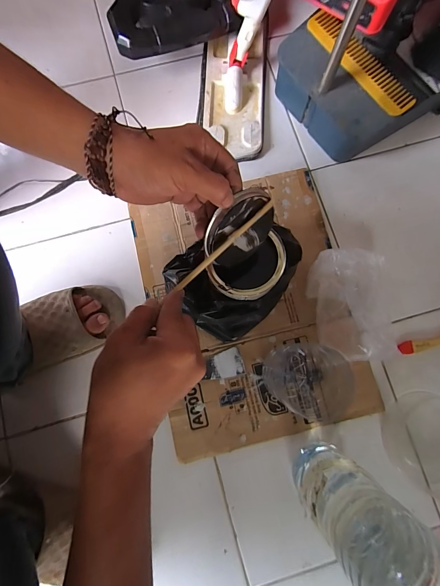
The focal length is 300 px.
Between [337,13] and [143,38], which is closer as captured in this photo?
[337,13]

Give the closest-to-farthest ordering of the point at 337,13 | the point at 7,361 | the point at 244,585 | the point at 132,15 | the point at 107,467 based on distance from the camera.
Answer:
1. the point at 107,467
2. the point at 7,361
3. the point at 244,585
4. the point at 337,13
5. the point at 132,15

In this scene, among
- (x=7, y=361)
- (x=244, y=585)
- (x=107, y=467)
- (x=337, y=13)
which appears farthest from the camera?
(x=337, y=13)

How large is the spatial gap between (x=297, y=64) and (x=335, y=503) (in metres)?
0.647

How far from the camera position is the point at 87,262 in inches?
20.19

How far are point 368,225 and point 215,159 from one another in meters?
0.384

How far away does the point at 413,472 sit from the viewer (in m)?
0.455

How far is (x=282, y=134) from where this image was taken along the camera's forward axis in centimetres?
56.3

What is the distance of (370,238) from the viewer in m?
0.525

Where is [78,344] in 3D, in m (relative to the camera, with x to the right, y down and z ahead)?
(-0.211, 0.076, 0.444)

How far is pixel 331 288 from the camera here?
19.00 inches

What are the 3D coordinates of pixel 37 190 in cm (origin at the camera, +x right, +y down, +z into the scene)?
(-32.9, -18.4, 53.6)

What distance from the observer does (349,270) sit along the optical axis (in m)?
0.483

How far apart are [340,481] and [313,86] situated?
58.5 cm

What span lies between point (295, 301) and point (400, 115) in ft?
1.124

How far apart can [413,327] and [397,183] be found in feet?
0.883

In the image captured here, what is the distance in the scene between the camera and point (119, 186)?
0.241m

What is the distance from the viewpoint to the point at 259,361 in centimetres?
47.3

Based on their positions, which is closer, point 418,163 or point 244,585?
point 244,585

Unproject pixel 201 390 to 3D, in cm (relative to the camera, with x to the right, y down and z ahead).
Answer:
(-2.9, 15.2, 46.5)

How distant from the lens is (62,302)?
455 millimetres

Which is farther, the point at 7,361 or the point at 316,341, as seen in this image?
the point at 316,341

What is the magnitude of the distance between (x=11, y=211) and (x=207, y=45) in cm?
47.4
